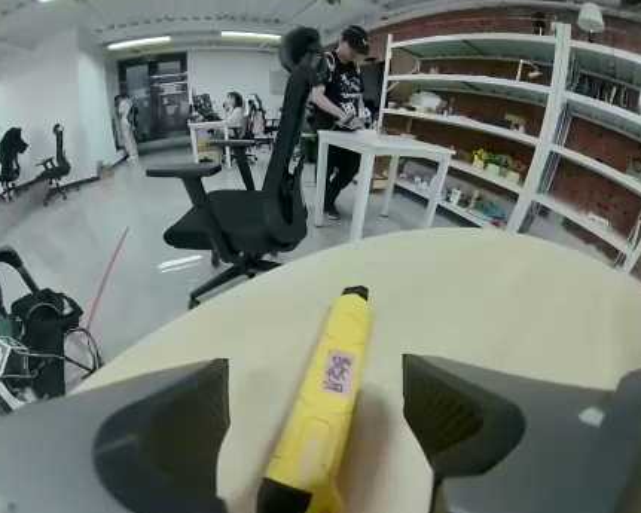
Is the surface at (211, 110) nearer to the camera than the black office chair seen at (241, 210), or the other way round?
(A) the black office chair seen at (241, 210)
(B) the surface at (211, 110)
(A)
